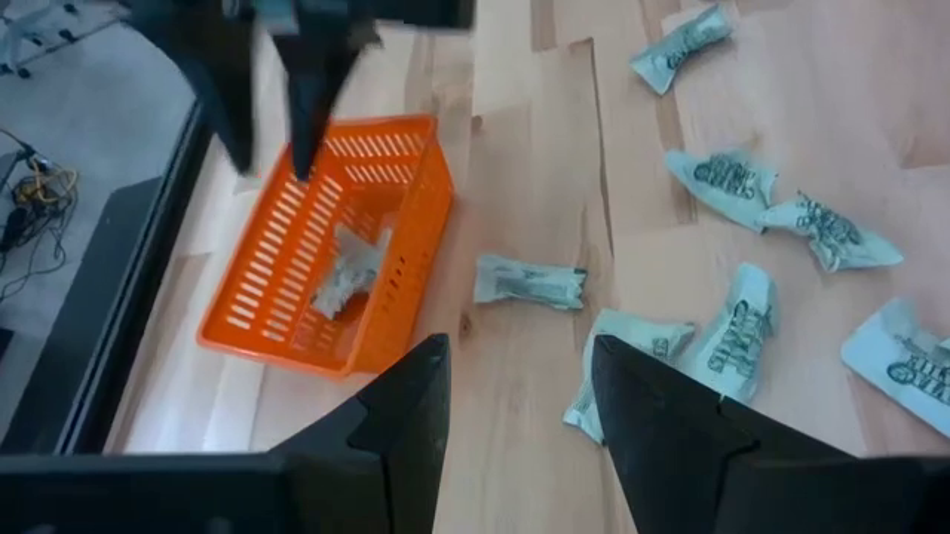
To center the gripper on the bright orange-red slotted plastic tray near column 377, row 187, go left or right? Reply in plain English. Easy: left.
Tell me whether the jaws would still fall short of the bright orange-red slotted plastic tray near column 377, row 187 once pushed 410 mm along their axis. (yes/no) No.
